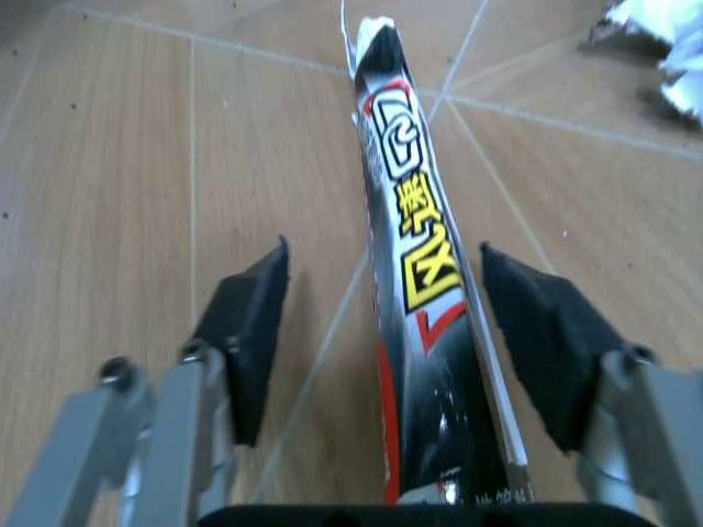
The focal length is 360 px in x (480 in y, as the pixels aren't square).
What's the z-distance of point (223, 205) from the camera? Answer in centimeters. No need to be exact. Leave out the unit.

19

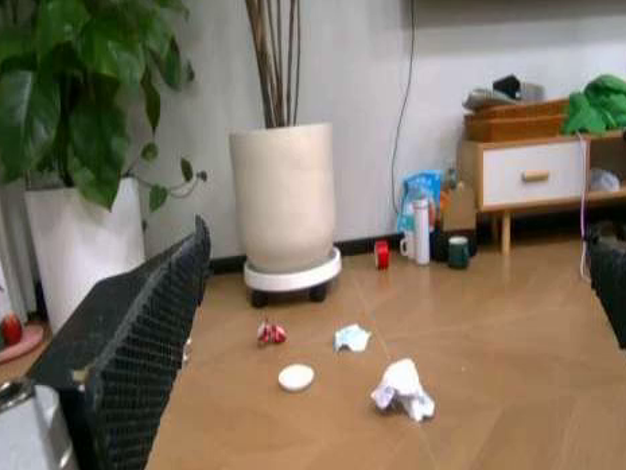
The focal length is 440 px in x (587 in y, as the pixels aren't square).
What's the z-distance of point (611, 10) from the camera? Answer in centimeters. No need to be exact. Leave out the unit.

206

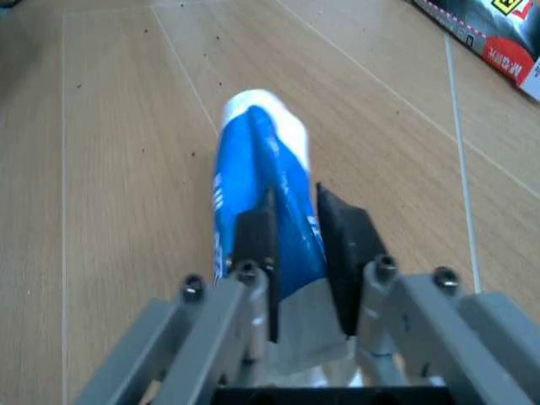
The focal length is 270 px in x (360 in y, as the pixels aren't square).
What's the z-distance of point (234, 159) from the camera? Answer in centimeters. No need to be exact. Leave out the unit.

15

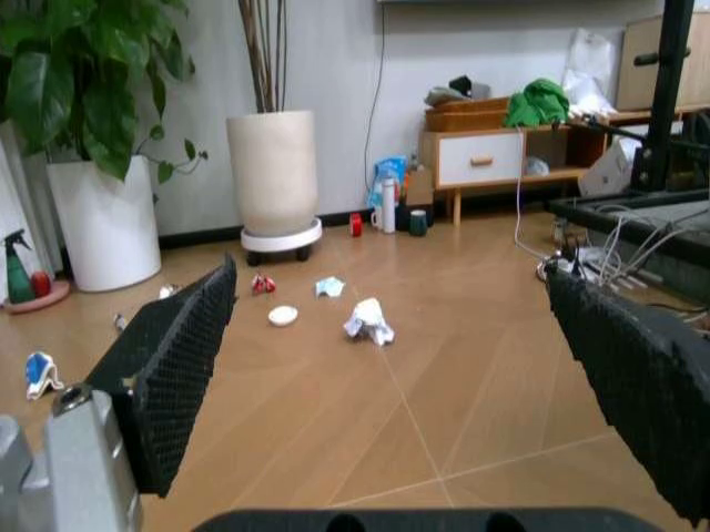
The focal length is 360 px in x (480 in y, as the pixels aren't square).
What's the z-distance of point (700, 63) from the camera? Answer in centimeters. No need to be exact. Leave out the unit.

198

